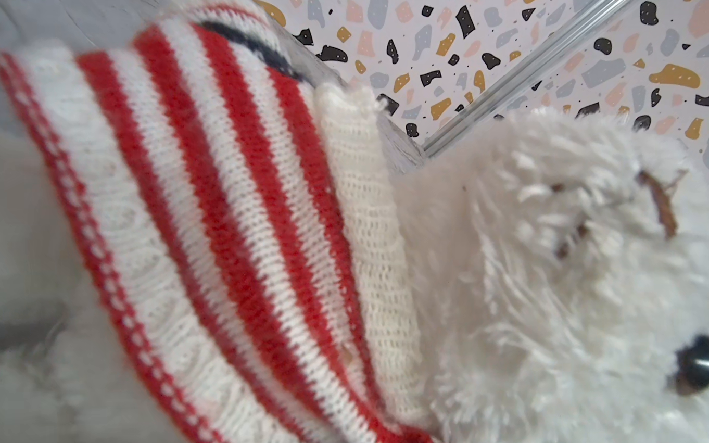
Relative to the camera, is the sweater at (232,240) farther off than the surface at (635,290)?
Yes

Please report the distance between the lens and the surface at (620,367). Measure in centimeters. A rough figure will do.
Approximately 6 cm

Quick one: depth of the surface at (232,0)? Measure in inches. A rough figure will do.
Approximately 5 in

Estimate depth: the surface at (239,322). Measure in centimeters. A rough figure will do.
Approximately 8 cm

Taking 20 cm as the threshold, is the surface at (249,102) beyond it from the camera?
No

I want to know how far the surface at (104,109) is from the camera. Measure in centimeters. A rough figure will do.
Approximately 9 cm

